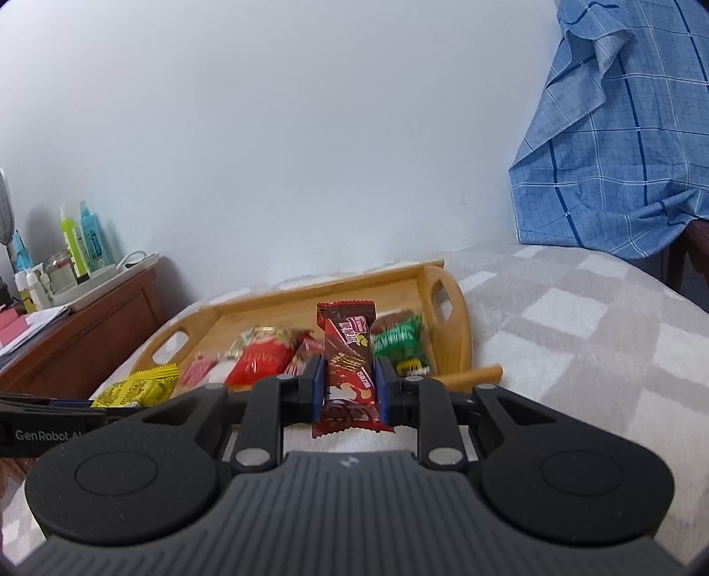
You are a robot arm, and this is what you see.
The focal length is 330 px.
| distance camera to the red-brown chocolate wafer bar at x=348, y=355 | 148 mm |
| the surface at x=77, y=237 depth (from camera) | 584 mm |
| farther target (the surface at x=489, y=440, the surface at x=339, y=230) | The surface at x=339, y=230 |
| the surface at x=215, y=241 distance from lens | 700 mm |
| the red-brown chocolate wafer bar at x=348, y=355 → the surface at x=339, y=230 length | 540 mm |
